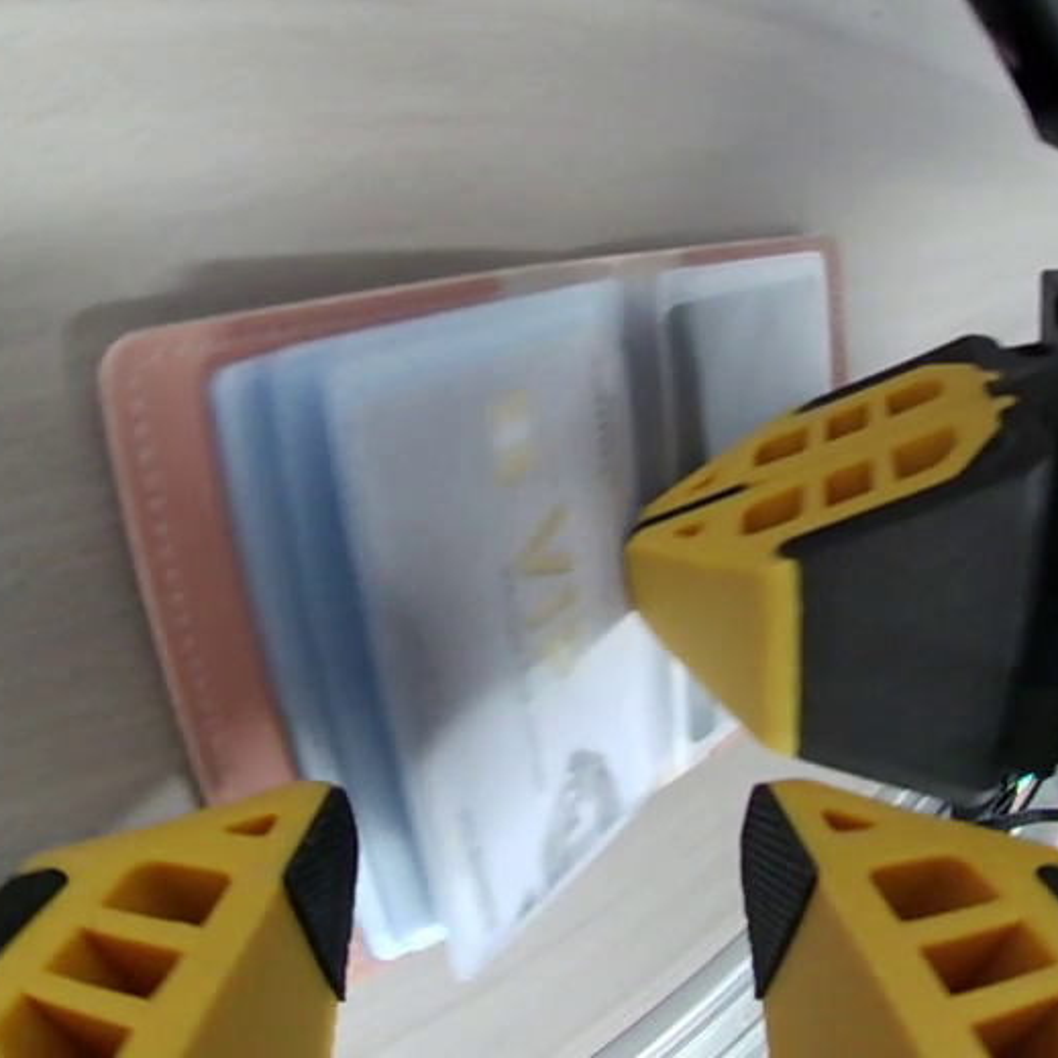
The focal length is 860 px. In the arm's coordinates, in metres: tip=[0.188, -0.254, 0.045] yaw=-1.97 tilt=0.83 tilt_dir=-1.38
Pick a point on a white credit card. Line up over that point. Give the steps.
White credit card: pixel (484, 449)
Spot straight below the gripper: (403, 769)
Gap right in the image ≈ 0.013 m
Gap up in the image ≈ 0.044 m
Image right, in the arm's axes = (cos(yaw), sin(yaw)) = (cos(-1.97), sin(-1.97)) = (-0.389, -0.921)
Image up, in the arm's axes = (-sin(yaw), cos(yaw)) = (0.921, -0.389)
Move = gap right * image right + gap up * image up = 0.013 * (-0.389, -0.921) + 0.044 * (0.921, -0.389) = (0.035, -0.029) m
Target = tip + move = (0.188, -0.254) + (0.035, -0.029) = (0.223, -0.283) m
Length of the move = sqrt(0.035^2 + (-0.029)^2) = 0.045 m
Lined up before moving (within 0.02 m)? 0.045 >= 0.02, so no
